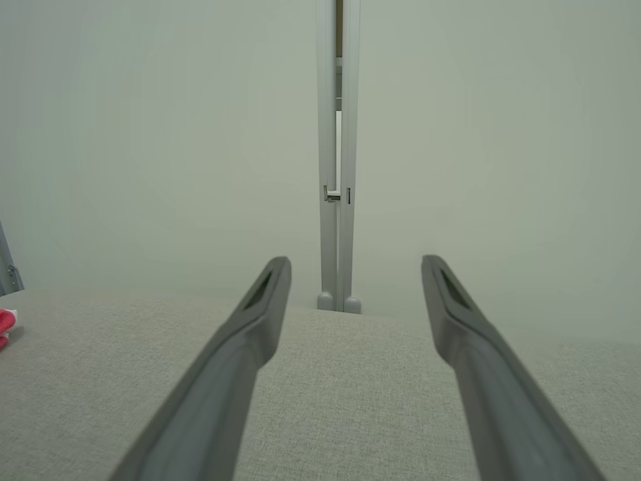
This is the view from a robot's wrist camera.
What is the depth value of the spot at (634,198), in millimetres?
567 mm
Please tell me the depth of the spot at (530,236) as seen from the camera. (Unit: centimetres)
63.9 cm
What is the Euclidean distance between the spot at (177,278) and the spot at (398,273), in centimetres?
58.9 cm
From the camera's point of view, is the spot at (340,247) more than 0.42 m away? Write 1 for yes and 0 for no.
1
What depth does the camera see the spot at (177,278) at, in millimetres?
914 mm
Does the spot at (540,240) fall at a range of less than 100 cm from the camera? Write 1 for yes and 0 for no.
1
